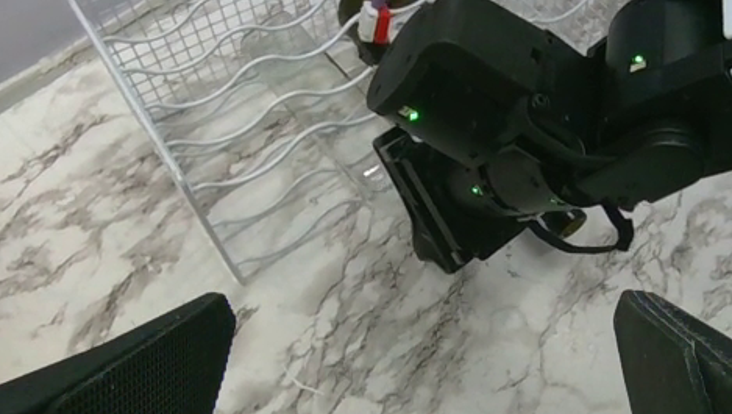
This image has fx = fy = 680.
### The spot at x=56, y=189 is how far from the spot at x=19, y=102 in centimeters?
approximately 11.8 centimeters

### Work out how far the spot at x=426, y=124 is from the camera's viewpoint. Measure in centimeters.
approximately 31.1 centimeters

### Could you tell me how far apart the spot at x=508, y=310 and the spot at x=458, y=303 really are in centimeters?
approximately 3.9 centimeters

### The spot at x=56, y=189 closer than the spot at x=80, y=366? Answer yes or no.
no

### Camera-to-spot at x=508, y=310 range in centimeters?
approximately 51.1 centimeters

